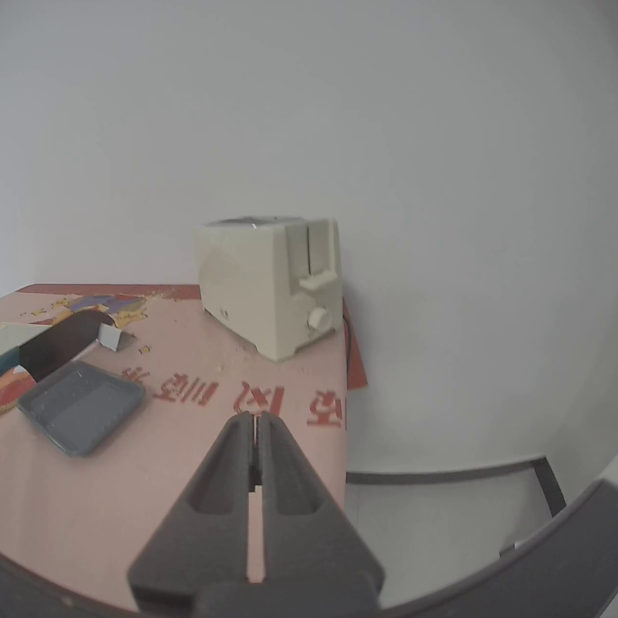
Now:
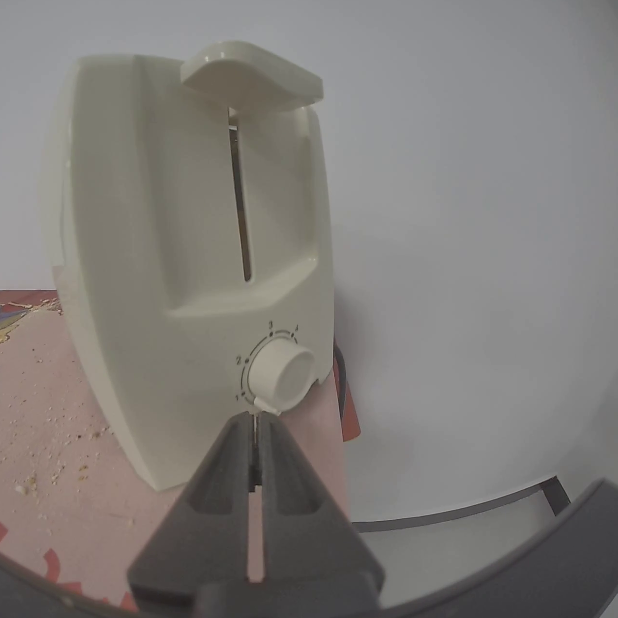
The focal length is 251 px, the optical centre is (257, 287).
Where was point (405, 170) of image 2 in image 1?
[396, 218]
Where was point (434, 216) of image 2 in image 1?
[413, 246]
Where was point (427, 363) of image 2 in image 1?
[412, 340]
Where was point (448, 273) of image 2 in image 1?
[423, 281]
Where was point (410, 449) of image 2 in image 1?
[404, 407]
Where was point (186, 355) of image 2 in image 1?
[297, 310]
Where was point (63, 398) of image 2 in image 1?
[217, 339]
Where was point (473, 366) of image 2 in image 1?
[446, 345]
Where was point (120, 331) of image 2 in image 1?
[283, 302]
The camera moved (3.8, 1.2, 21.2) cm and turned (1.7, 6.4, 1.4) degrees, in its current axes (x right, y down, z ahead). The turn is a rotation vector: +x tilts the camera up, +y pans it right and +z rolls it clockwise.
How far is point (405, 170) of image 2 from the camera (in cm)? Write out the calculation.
In image 1: (396, 218)
Lens distortion: too large to triangulate
Depth ≈ 25.0 cm
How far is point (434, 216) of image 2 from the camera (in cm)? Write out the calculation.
In image 1: (413, 246)
Lens distortion: too large to triangulate
Depth ≈ 25.9 cm
